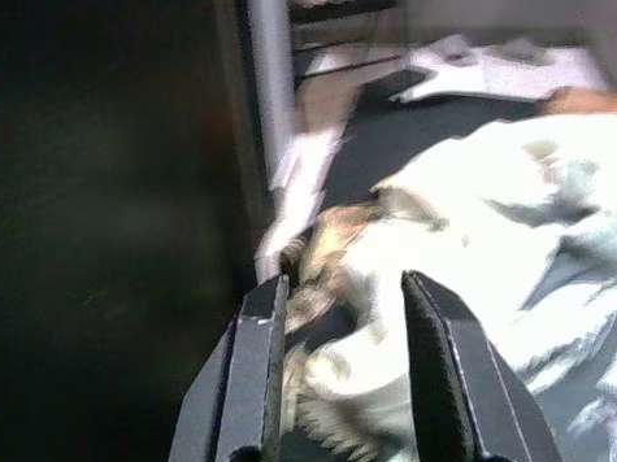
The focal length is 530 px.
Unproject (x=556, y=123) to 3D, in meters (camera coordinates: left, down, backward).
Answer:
(-0.156, -0.068, -0.341)

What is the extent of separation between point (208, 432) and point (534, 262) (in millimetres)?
259

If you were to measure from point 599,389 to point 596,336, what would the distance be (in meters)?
0.026

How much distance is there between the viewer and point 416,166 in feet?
1.189

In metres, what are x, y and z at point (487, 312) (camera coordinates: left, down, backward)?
(-0.092, 0.042, -0.277)

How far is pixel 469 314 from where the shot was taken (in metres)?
0.092

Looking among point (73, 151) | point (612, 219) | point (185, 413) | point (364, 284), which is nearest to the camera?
point (185, 413)

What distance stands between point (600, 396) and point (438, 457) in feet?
0.682

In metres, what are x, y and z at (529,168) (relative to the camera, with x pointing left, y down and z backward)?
(-0.133, -0.038, -0.325)

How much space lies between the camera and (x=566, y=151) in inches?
12.52

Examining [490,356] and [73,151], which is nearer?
[490,356]

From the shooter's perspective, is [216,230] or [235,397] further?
[216,230]

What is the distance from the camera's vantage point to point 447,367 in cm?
8.3

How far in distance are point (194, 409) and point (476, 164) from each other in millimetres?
303

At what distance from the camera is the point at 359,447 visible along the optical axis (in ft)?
1.133

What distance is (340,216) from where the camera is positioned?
0.500m

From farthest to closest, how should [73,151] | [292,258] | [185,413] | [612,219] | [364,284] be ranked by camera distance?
1. [292,258]
2. [364,284]
3. [612,219]
4. [73,151]
5. [185,413]

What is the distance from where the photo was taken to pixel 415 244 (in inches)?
13.05

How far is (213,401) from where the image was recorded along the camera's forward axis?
7.5 cm

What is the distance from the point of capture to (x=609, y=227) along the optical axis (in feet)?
0.924

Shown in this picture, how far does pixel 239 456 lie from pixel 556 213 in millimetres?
280

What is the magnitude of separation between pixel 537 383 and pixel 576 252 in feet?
0.263

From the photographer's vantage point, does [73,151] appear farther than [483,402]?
Yes
